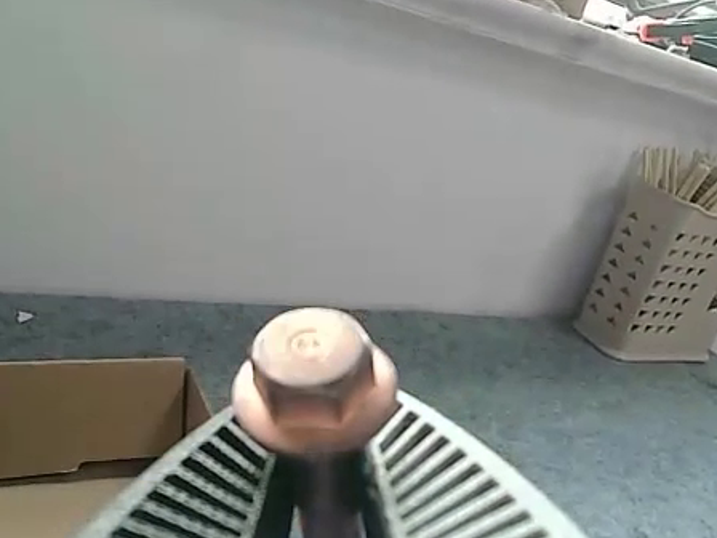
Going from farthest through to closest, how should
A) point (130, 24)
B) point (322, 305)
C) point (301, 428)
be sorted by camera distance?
point (322, 305)
point (130, 24)
point (301, 428)

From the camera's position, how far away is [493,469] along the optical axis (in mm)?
98

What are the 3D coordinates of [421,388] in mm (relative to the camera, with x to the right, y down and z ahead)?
(46, 87, 522)

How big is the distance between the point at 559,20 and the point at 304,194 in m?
0.221

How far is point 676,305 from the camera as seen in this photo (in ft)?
2.229

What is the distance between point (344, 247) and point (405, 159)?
8.4 centimetres

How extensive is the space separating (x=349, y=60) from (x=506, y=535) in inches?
17.56

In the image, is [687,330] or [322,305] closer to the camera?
[322,305]

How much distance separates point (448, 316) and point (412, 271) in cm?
6.5

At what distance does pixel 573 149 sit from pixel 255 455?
567 millimetres

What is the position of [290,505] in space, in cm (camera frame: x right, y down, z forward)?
(-1.0, 3.6, 11.0)

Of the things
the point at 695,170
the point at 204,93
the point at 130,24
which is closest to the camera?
the point at 130,24

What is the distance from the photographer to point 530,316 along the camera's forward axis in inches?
27.77

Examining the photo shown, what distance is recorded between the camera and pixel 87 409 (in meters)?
0.348

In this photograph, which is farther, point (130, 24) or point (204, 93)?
point (204, 93)

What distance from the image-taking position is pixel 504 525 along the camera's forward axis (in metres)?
0.088

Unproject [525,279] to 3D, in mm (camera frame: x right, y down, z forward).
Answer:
(157, 10, 676)

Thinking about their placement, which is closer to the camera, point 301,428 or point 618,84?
point 301,428

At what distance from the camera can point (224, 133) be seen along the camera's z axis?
1.601 ft

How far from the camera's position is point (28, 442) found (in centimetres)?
33.7

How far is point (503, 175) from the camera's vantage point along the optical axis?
60.3cm

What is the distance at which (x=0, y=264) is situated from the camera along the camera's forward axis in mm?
471

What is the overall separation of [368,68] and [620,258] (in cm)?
32.2
